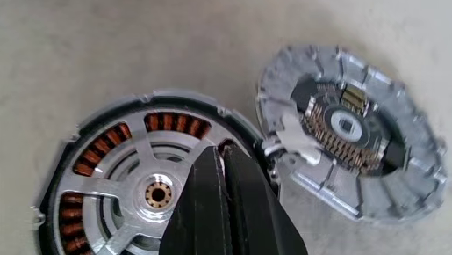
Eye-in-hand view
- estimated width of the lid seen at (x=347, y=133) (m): 0.088
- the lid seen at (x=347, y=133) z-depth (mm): 155
